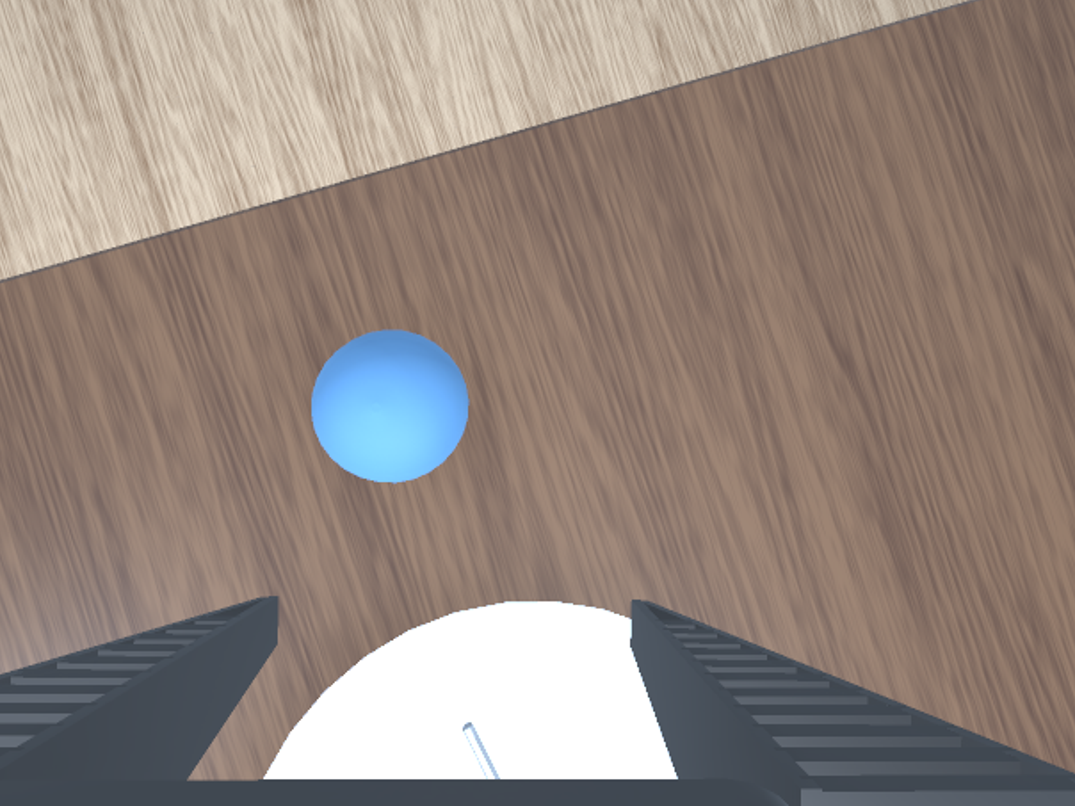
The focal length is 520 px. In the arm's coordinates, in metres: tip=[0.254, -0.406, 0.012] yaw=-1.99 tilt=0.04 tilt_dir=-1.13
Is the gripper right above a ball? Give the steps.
Ball: at (390, 406)
Spot straight below the gripper: (466, 559)
Offset right in the image ≈ -0.018 m
Offset up in the image ≈ 0.050 m
Image right, in the arm's axes = (cos(yaw), sin(yaw)) = (cos(-1.99), sin(-1.99)) = (-0.407, -0.913)
Image up, in the arm's axes = (-sin(yaw), cos(yaw)) = (0.913, -0.407)
Move = offset right × image right + offset up × image up = -0.018 × (-0.407, -0.913) + 0.050 × (0.913, -0.407) = (0.053, -0.004) m
New position = tip + move = (0.254, -0.406) + (0.053, -0.004) = (0.307, -0.410) m
Length of the move = √(0.053² + (-0.004)²) = 0.053 m
Lined up (within 0.02 m)? 0.053 ≥ 0.02, so no
